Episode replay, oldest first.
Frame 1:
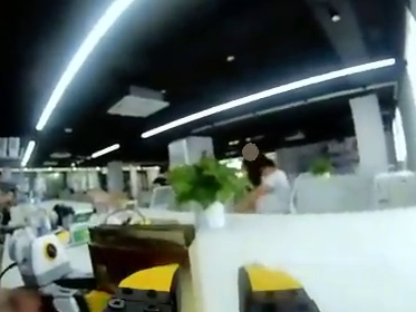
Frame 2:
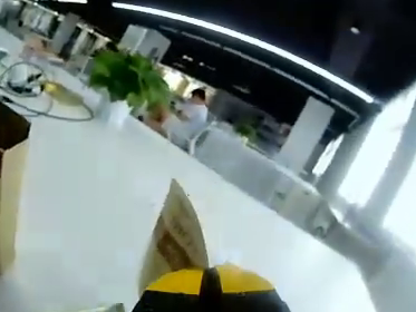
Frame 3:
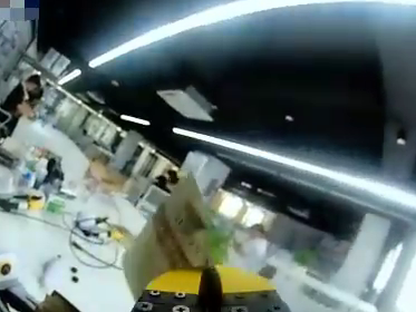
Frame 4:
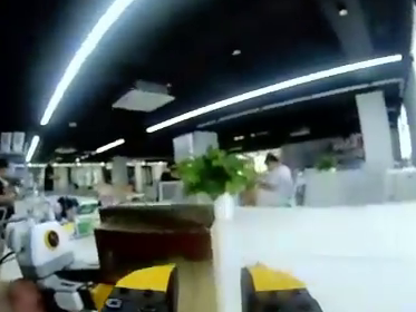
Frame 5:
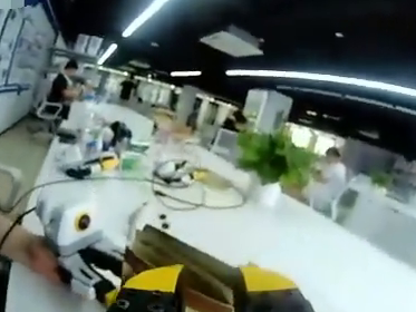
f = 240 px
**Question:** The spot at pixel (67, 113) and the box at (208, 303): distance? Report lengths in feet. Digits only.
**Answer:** 12.4

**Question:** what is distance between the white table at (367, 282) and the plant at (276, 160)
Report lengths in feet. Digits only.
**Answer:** 1.9

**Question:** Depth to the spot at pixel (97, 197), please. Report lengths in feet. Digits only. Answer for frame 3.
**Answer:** 4.7

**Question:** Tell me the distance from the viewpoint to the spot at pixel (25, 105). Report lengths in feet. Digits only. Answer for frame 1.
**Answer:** 11.4

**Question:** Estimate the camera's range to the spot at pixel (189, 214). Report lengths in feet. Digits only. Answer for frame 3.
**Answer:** 0.4

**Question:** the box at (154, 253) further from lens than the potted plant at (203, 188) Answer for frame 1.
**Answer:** No

